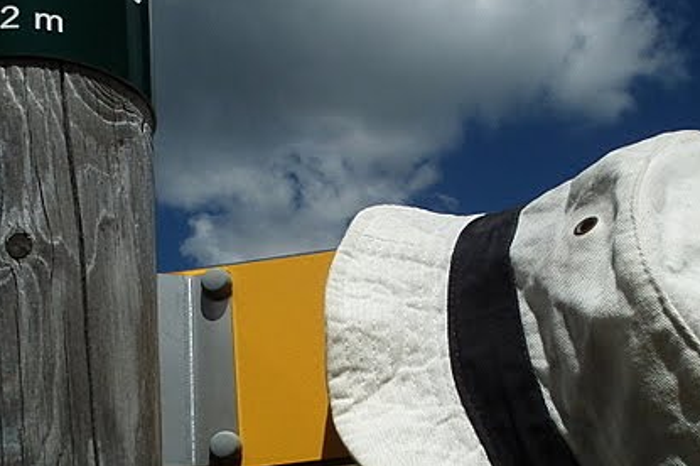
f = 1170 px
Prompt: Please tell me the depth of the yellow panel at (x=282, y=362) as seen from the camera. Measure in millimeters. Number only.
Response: 660

